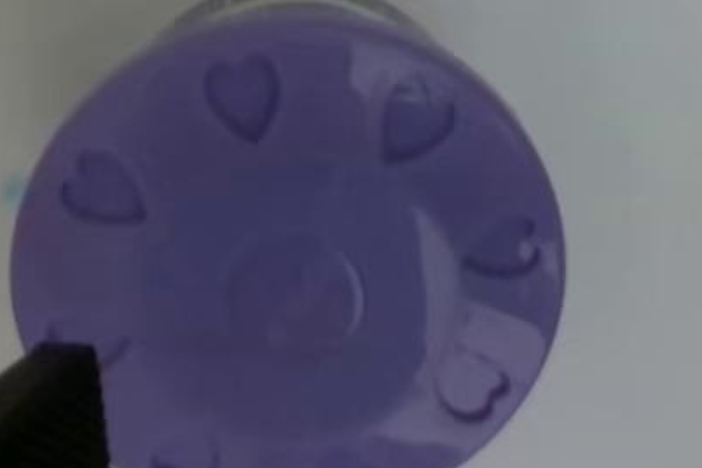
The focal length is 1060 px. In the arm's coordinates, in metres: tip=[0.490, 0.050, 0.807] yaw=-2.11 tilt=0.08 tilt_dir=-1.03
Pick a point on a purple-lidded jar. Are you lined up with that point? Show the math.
Purple-lidded jar: pixel (290, 278)
Spot straight below the gripper: (428, 318)
Gap right in the image ≈ -0.018 m
Gap up in the image ≈ 0.007 m
Image right, in the arm's axes = (cos(yaw), sin(yaw)) = (cos(-2.11), sin(-2.11)) = (-0.513, -0.858)
Image up, in the arm's axes = (-sin(yaw), cos(yaw)) = (0.858, -0.513)
Move = gap right × image right + gap up × image up = -0.018 × (-0.513, -0.858) + 0.007 × (0.858, -0.513) = (0.015, 0.012) m
Goal = tip + move = (0.490, 0.050) + (0.015, 0.012) = (0.505, 0.062) m
Length of the move = √(0.015² + 0.012²) = 0.019 m
Lined up (within 0.02 m)? 0.019 < 0.02, so yes
